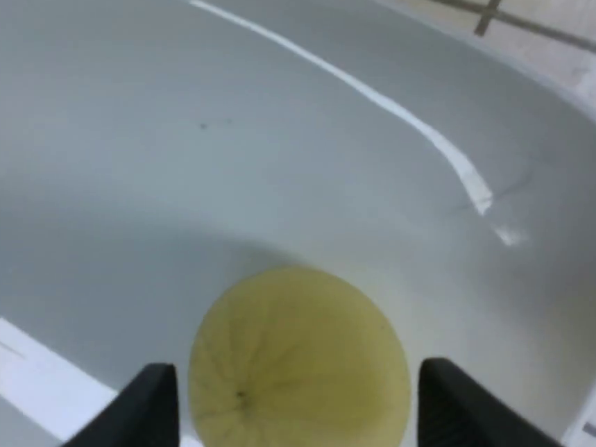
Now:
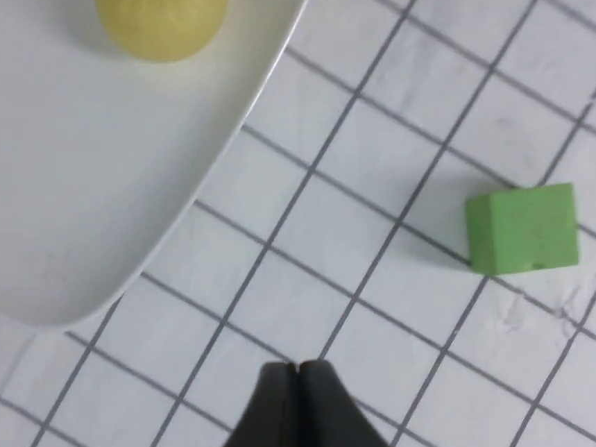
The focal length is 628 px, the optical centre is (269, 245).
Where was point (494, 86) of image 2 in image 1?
out of view
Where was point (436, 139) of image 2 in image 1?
out of view
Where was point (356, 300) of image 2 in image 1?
out of view
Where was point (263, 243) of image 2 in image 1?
out of view
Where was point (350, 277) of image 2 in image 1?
out of view
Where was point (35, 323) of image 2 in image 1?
out of view
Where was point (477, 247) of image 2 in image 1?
out of view
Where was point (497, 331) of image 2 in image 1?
out of view
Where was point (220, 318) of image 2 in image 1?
out of view
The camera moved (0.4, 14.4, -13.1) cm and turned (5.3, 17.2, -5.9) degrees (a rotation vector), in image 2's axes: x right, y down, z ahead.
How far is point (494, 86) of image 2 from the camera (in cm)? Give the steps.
Same point in image 1: out of view, so can't triangulate
Depth by eye: about 30.2 cm
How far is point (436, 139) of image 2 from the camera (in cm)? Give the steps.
Same point in image 1: out of view, so can't triangulate
Depth by eye: about 30.3 cm
